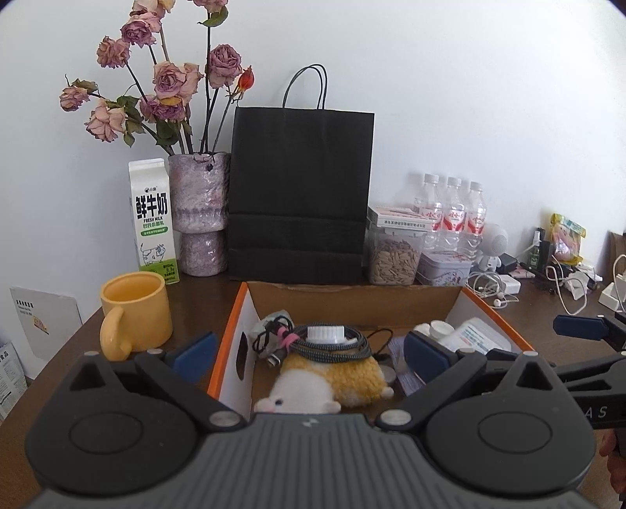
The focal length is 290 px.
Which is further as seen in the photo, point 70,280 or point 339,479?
point 70,280

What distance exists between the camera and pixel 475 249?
2.061ft

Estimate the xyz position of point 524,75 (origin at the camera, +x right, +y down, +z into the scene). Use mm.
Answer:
(587, -511, 516)

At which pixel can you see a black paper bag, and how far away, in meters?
(301,188), 0.504 meters

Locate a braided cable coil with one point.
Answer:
(333, 346)

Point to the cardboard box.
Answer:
(354, 294)

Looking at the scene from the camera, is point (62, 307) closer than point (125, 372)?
No

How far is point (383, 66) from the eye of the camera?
0.52 meters

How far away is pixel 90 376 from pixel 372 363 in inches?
9.72

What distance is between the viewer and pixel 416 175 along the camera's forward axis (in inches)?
24.00

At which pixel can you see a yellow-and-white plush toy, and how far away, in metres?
(333, 378), 0.248 metres

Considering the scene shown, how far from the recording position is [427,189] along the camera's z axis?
0.60 metres

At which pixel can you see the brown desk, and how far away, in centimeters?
(195, 297), 47.4 centimeters

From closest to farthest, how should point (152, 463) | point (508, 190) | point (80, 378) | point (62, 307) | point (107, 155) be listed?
point (152, 463) → point (80, 378) → point (107, 155) → point (508, 190) → point (62, 307)

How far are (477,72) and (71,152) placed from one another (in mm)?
1051

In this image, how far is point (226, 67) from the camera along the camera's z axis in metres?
0.35

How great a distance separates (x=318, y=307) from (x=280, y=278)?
175 mm

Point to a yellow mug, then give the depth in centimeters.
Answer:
(135, 313), 30.0 centimeters

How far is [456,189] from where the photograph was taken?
59.8cm

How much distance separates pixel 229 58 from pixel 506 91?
67.0cm

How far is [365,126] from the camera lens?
461 mm

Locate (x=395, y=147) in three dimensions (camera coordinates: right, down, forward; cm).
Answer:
(18.4, -24.8, 58.7)

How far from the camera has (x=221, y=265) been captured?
568mm
